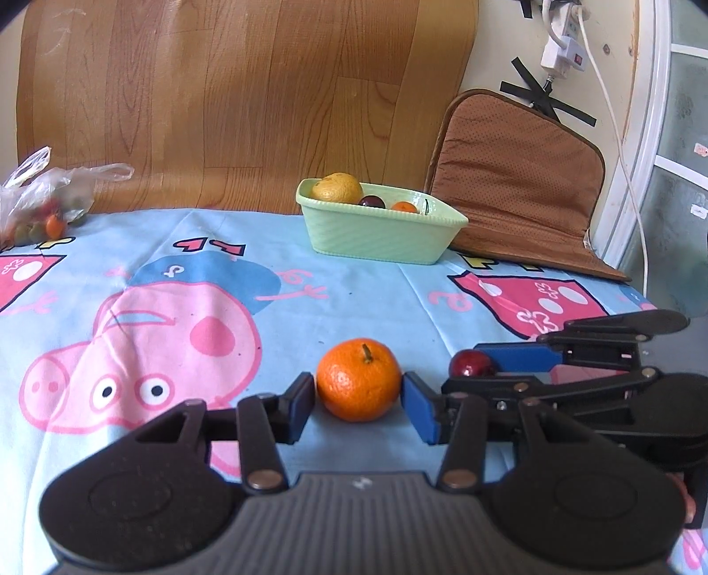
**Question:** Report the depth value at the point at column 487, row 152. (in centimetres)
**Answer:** Roughly 44.5 cm.

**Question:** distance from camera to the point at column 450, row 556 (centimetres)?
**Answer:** Roughly 3.9 cm.

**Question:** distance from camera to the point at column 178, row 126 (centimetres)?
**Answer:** Roughly 36.4 cm.

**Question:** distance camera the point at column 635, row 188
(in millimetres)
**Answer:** Roughly 466 mm.

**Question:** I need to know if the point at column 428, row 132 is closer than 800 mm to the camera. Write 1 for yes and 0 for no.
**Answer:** 1

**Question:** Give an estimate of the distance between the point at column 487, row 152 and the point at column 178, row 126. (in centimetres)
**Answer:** Roughly 46.2 cm.

